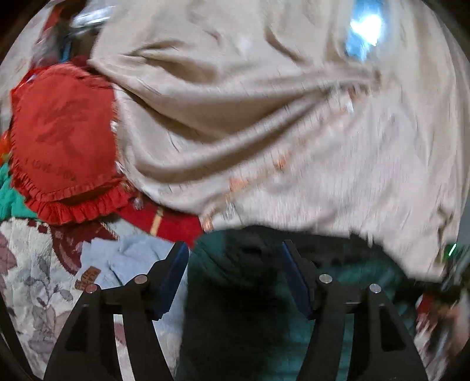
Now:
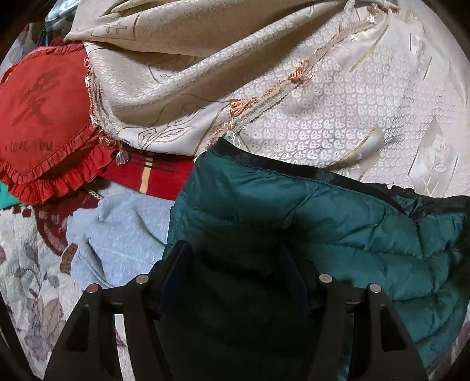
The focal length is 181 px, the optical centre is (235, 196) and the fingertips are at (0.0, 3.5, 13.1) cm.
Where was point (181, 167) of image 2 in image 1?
[186, 221]
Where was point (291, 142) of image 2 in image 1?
[269, 213]
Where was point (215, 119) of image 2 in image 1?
[218, 190]
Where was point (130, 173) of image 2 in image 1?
[143, 218]
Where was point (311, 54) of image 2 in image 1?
[293, 144]
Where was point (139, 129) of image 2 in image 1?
[157, 185]
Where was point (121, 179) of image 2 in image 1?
[134, 221]
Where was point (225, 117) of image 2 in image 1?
[225, 190]
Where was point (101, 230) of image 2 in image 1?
[125, 261]
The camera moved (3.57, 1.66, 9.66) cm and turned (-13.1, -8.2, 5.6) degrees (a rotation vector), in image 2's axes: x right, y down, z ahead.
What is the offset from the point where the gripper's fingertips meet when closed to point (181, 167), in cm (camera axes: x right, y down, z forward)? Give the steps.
Match in image 1: (186, 221)
Lens distortion: small
With the camera's turn undone = (186, 221) rotated by (13.1, 8.2, -5.6) degrees = (214, 183)
Parallax in x = 214 − 181 = 33 px
Pixels from centre = 214 − 235 = -21 px
Depth = (focal length × move right − pixels from centre × move ahead) ÷ parallax = (181 × 3.57 − (-21) × 9.66) ÷ 33 = (646.17 − (-202.86)) ÷ 33 = 849.03 ÷ 33 = 25.7 cm
Right of the camera ≈ -8.0 cm
Down from the camera ≈ -4.3 cm
From the fingertips = (right, down, depth) − fingertips = (-8.0, -4.3, 25.7) − (0.0, 3.5, 13.1) = (-8.0, -7.8, 12.6) cm
Would the fingertips close on that exact spot? no
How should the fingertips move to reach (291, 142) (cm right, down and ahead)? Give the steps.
Match in image 1: (269, 213)
Lens distortion: too large to triangulate
Depth ≈ 20.0 cm
Right of the camera ≈ 6.6 cm
Down from the camera ≈ -6.3 cm
From the fingertips = (right, down, depth) − fingertips = (6.6, -6.3, 20.0) − (0.0, 3.5, 13.1) = (6.6, -9.8, 6.9) cm
Would the fingertips close on that exact spot? no
